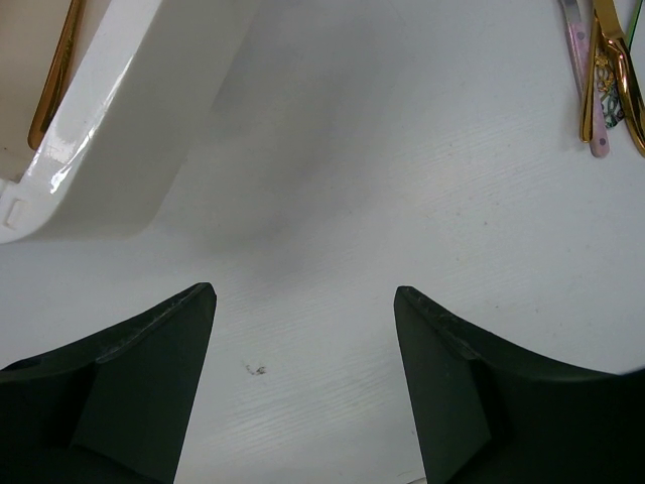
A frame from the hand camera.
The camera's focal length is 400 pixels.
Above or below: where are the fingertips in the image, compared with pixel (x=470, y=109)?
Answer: Below
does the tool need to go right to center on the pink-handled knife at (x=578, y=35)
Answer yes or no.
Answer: Yes
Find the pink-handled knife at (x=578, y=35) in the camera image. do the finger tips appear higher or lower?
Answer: Lower
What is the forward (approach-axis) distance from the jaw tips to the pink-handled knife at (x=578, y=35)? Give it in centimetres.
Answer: 27.3 cm
